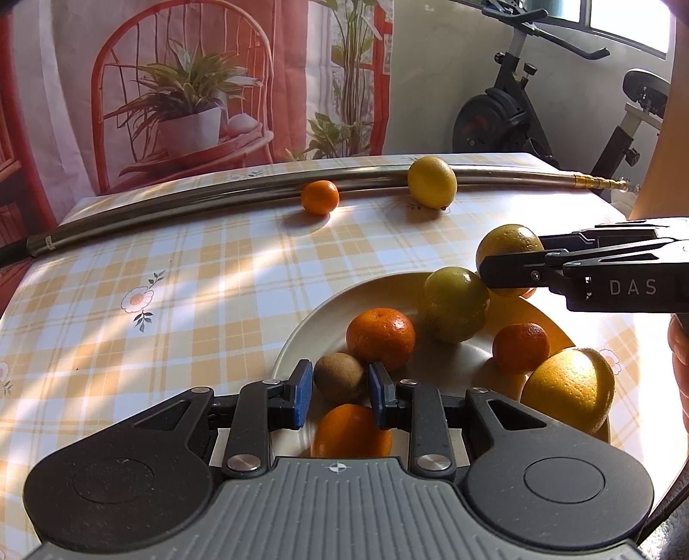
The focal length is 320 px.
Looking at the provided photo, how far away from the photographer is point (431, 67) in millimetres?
1179

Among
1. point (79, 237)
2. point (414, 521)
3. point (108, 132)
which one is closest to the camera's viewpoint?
point (414, 521)

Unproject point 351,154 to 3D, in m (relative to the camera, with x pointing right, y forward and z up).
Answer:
(0.038, 0.937, 0.427)

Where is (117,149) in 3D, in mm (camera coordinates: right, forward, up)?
(-398, 436, 257)

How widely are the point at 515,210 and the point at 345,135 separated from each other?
675mm

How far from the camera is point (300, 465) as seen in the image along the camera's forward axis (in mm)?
60

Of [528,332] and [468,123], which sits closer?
[528,332]

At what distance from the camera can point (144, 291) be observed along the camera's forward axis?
237mm

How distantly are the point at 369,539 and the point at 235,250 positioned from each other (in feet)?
0.884

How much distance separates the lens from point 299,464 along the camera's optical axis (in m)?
0.061

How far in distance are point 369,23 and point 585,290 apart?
38.94 inches

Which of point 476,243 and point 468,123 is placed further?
point 468,123

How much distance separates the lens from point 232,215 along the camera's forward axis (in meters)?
0.326

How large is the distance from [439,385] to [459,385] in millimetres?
13

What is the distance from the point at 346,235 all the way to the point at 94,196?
0.495 m

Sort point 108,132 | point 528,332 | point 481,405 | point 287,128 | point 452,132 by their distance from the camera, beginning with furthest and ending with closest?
point 452,132, point 287,128, point 108,132, point 528,332, point 481,405

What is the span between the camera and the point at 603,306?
0.094m

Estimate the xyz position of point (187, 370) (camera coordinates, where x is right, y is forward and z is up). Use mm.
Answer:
(-96, 185, -50)

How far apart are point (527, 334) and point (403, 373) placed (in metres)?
0.080

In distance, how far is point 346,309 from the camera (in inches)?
7.83

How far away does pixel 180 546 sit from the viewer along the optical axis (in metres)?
0.035

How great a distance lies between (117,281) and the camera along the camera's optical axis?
0.245 metres

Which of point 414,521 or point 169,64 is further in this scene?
point 169,64
